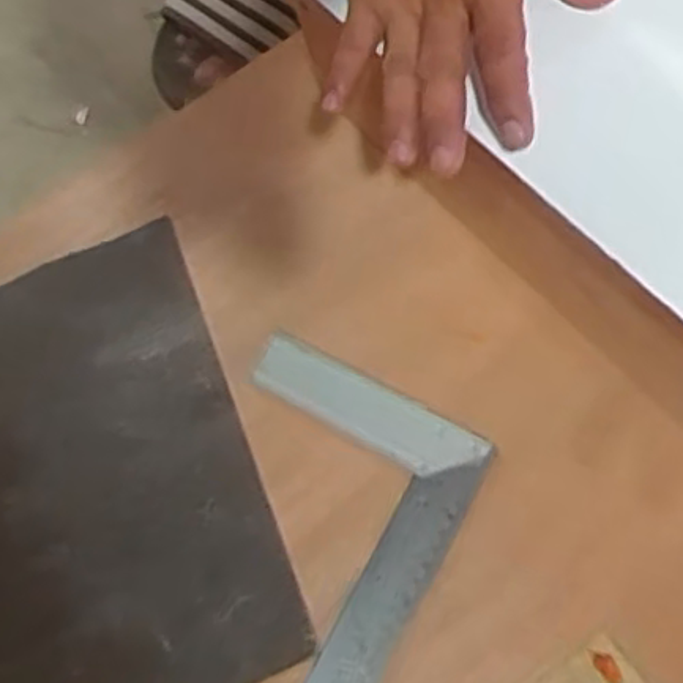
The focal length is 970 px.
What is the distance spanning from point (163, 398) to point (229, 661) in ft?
0.531

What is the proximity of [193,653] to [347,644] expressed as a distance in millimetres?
89

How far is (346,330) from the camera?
2.088 feet

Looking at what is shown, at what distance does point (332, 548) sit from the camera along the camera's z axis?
601mm

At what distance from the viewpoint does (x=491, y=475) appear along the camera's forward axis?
600 millimetres

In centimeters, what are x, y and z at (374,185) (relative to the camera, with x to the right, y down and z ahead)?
(2.3, -10.7, 66.0)

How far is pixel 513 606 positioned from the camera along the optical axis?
1.900 ft

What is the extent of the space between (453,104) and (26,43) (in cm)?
55.6

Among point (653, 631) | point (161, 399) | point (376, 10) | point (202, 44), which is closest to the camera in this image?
point (376, 10)

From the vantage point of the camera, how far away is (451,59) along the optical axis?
0.437 meters

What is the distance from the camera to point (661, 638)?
1.864ft

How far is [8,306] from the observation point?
0.678 m

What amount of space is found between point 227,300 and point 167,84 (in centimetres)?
23.4

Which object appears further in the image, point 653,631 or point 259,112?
point 259,112

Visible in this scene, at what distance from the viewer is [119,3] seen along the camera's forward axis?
0.860m

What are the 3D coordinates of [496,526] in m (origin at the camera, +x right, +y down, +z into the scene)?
(0.093, 0.110, 0.592)

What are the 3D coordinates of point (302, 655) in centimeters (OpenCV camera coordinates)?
(-2.1, 17.7, 58.2)

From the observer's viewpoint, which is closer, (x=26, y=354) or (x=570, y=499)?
(x=570, y=499)

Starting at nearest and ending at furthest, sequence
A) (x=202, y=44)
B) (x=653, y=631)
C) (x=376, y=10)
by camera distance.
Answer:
(x=376, y=10) < (x=653, y=631) < (x=202, y=44)

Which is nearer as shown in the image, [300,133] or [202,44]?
[300,133]

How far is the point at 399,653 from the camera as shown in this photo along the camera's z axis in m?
0.570

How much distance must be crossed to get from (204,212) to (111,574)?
0.236 m

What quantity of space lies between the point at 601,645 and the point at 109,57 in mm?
611
